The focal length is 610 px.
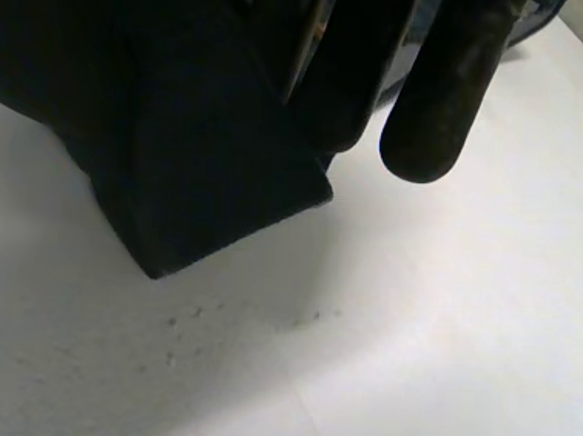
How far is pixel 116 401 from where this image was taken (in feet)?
0.626

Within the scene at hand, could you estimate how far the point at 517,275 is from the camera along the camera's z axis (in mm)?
324

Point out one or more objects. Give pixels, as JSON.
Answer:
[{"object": "shorts", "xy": [192, 171]}]

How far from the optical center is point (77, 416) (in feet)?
0.601

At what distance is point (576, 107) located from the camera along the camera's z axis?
1.566 ft

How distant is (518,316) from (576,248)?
8.3 cm

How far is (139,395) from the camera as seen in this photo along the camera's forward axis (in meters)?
0.195

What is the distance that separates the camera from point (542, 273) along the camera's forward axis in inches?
13.20

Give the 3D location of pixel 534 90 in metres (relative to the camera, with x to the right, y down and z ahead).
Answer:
(0.177, -0.095, 0.456)

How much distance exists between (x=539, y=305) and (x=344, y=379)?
0.437ft

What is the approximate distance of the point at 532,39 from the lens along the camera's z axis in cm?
51.7

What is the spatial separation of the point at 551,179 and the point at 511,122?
0.045m

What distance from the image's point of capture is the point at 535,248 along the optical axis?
34.4 cm

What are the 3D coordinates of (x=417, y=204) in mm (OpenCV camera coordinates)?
(62, -7, 311)
